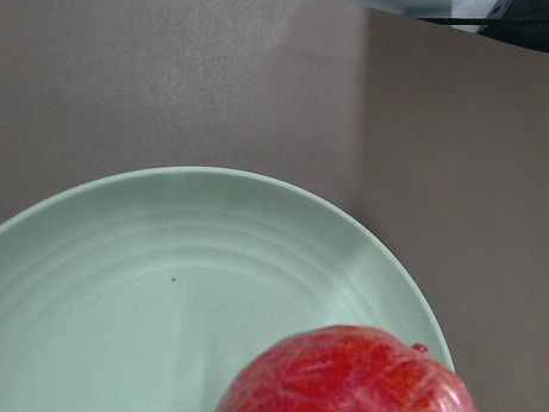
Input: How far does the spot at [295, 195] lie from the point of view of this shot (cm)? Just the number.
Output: 23.5
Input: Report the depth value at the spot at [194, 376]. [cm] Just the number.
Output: 23.7
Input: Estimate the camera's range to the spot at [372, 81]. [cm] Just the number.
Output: 27.9
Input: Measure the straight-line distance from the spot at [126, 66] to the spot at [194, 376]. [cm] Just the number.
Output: 13.9
